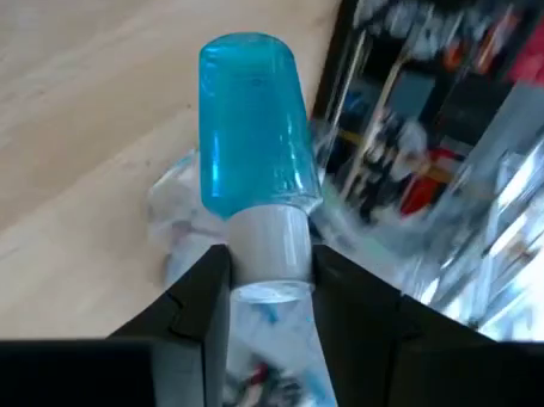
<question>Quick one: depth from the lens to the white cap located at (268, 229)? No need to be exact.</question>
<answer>Close to 10 cm.</answer>
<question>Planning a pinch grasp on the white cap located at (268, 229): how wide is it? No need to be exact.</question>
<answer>Looks like 2 cm.</answer>
